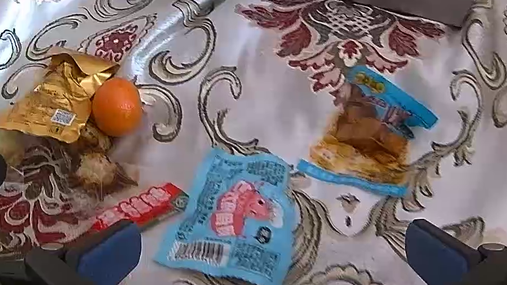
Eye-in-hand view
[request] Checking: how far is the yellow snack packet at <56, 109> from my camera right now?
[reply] 9.4 in, roughly.
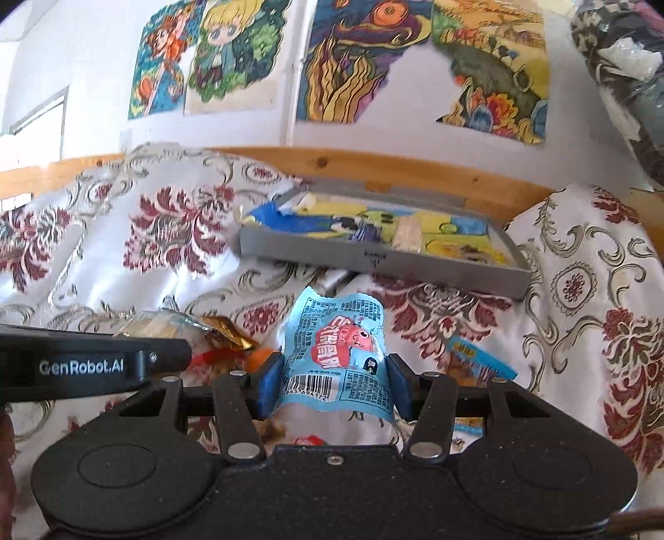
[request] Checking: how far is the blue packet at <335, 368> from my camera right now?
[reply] 4.9 in, roughly.
